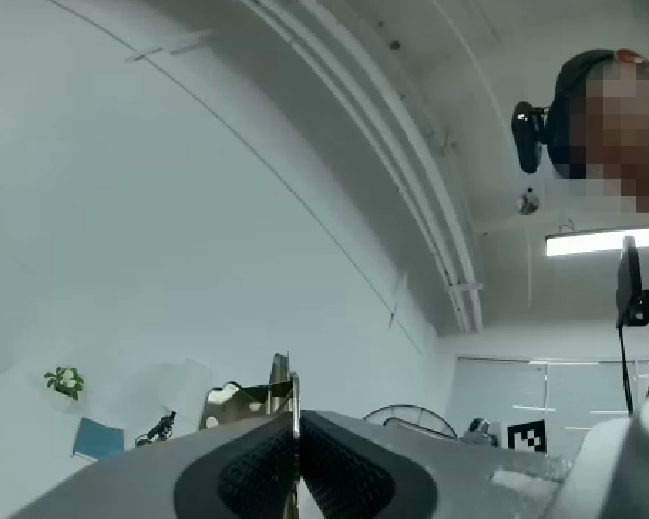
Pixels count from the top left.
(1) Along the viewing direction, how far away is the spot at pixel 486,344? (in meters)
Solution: 2.416 m.
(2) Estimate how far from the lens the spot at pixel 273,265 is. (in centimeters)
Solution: 115.4 cm.
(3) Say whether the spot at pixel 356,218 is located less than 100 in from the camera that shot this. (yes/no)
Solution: Yes.
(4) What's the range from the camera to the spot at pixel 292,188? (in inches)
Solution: 54.9 in.
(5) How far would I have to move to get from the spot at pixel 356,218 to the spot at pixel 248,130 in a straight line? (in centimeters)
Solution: 107.8 cm.
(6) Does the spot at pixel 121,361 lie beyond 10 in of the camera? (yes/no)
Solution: Yes.
